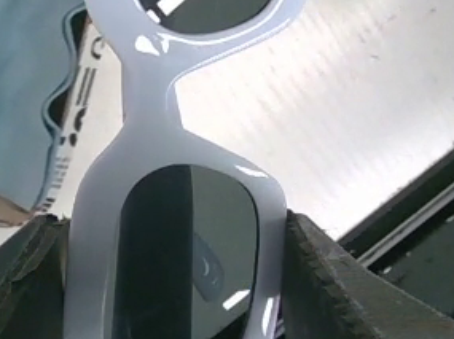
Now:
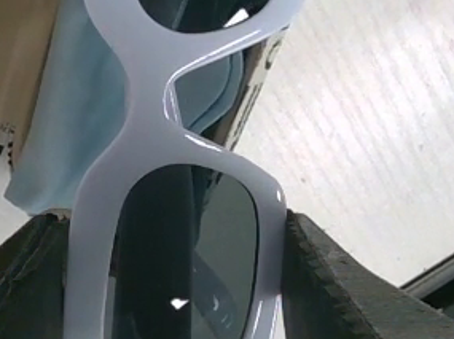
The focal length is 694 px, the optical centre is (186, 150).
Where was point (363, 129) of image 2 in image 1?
[220, 138]
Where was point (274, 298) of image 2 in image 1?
moved
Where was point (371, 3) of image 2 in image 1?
hidden
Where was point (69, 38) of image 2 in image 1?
out of view
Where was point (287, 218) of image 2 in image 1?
on the gripper
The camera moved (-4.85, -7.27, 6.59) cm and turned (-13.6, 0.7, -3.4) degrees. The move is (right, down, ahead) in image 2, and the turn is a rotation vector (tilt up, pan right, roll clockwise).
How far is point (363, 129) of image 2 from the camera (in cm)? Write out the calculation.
Same point in image 1: (220, 138)
Lens distortion: small
With the camera's turn undone = (220, 138) rotated by (13.6, -0.7, 3.4) degrees = (218, -29)
Parallax in y = -29 − 129 = -158 px
Pixels from centre = -29 − 150 = -179 px
Depth = (focal length × move down − pixels from centre × move ahead) ÷ parallax = (694 × (-7.27) − (-179) × 6.59) ÷ (-158) = (-5045.38 − (-1179.61)) ÷ (-158) = -3865.77 ÷ (-158) = 24.5 cm
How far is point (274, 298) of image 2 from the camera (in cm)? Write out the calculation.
Same point in image 1: it moved, so can't triangulate
Depth by eye ≈ 14.5 cm
